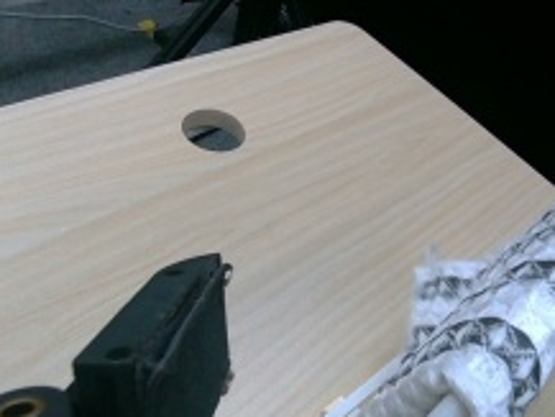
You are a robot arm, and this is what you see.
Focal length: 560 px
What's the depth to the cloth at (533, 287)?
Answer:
145 mm
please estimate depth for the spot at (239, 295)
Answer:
359 mm
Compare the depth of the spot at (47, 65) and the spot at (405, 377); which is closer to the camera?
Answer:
the spot at (405, 377)
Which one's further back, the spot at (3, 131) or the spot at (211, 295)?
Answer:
the spot at (3, 131)
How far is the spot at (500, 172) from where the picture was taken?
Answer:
510 mm
